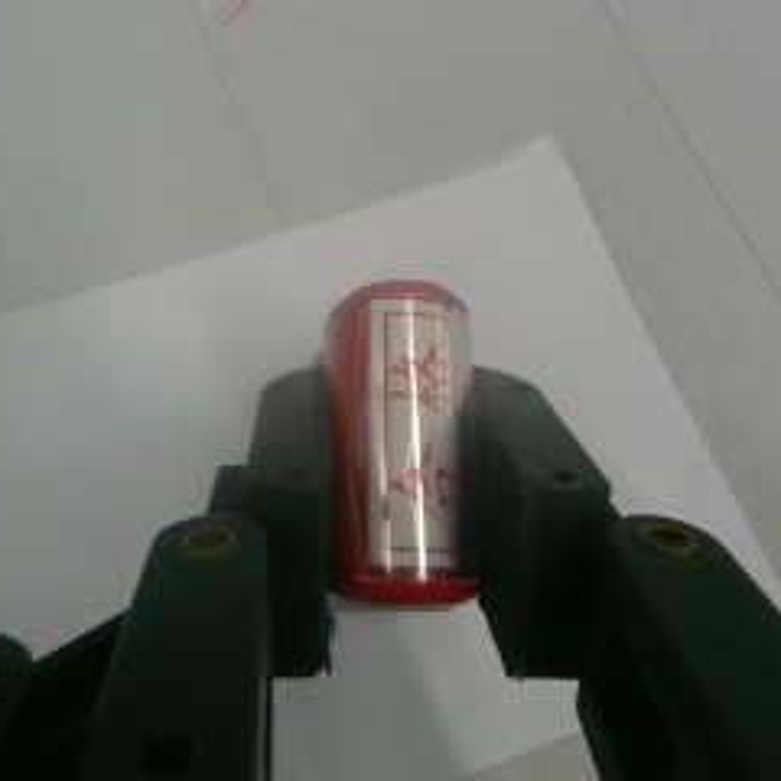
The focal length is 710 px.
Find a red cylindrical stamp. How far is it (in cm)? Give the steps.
Location: (395, 323)
Opposite edges: (396, 281), (405, 603)
Span in pixels = √((405 - 396)² + (603 - 281)²) = 322 px
Physical span ≈ 4.1 cm
Depth = focal length · physical span / span in pixels = 710 · 4.1 / 322 = 9.0 cm
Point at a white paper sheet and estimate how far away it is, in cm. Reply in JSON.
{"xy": [56, 418], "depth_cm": 13.1}
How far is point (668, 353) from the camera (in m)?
0.14
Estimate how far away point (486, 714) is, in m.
0.12
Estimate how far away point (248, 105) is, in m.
0.15
